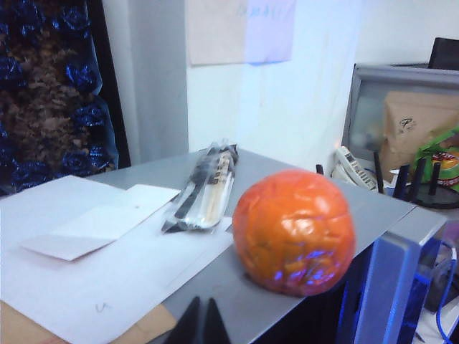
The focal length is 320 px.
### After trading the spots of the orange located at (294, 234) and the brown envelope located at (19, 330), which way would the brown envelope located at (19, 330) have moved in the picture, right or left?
right

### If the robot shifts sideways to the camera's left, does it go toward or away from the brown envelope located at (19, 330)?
toward

